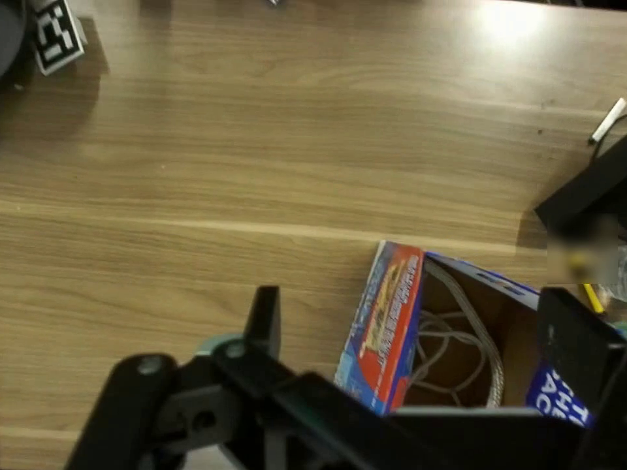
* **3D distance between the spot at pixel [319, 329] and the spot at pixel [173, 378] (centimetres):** 49.0
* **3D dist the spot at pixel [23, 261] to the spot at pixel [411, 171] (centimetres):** 47.2
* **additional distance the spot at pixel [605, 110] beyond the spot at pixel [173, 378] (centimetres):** 47.5
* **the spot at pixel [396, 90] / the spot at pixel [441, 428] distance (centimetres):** 52.7
